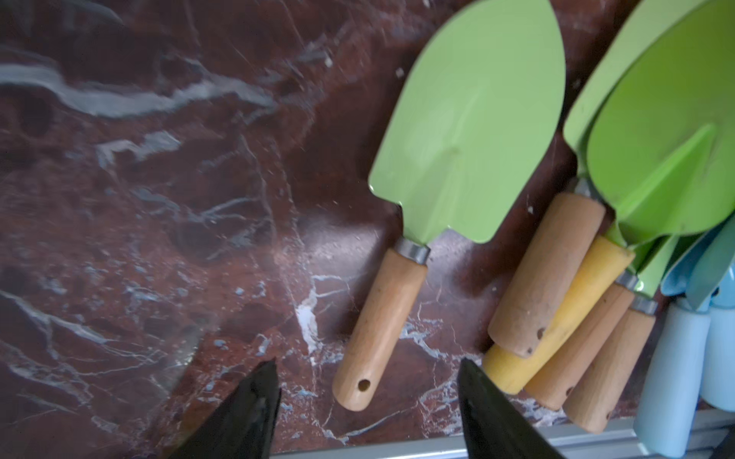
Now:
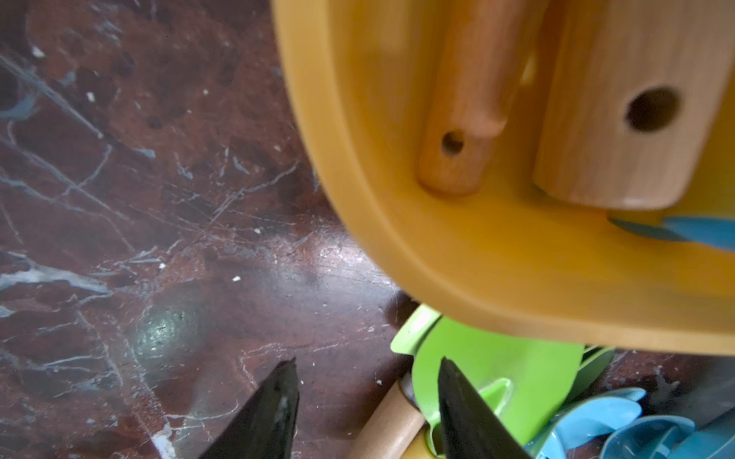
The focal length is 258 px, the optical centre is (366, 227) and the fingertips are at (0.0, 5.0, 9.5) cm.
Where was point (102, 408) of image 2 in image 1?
[252, 271]
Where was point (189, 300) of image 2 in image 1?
[351, 109]
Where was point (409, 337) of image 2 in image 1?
[580, 120]
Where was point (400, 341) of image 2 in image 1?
[572, 127]
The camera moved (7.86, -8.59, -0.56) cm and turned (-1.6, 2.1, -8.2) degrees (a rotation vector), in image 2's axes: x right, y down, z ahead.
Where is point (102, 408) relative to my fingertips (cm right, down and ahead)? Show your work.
Match in image 1: (252, 271)
Lens distortion: small
Without the rotation = (252, 271) rotated by (1.6, -2.1, 8.2) degrees = (236, 247)
Shift in y = 247 - 408 = -161 px
Pixels from centre = 247 - 227 = 20 px
Depth = (focal length · move down - pixels from centre · move ahead) / shift = (258 · (-8.59) - 20 · (-0.56)) / (-161) = (-2216.22 - (-11.2)) / (-161) = -2205.02 / (-161) = 13.7 cm
Right of the camera ≈ -14.1 cm
Down from the camera ≈ 9.0 cm
From the fingertips = (right, down, depth) - fingertips = (-14.1, 9.0, 13.7) - (0.0, 5.0, 9.5) = (-14.1, 4.0, 4.2) cm
Between the fingers? no
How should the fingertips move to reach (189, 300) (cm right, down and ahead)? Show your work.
Match in image 1: (351, 109)
Lens distortion: small
Without the rotation = (351, 109) rotated by (1.6, -2.1, 8.2) degrees = (359, 98)
Shift in y = 98 - 300 = -202 px
Pixels from centre = 98 - 227 = -129 px
Depth = (focal length · move down - pixels from centre · move ahead) / shift = (258 · (-8.59) - (-129) · (-0.56)) / (-202) = (-2216.22 - 72.24) / (-202) = -2288.46 / (-202) = 11.3 cm
Right of the camera ≈ -7.7 cm
Down from the camera ≈ 3.0 cm
From the fingertips = (right, down, depth) - fingertips = (-7.7, 3.0, 11.3) - (0.0, 5.0, 9.5) = (-7.7, -2.0, 1.8) cm
Between the fingers? no
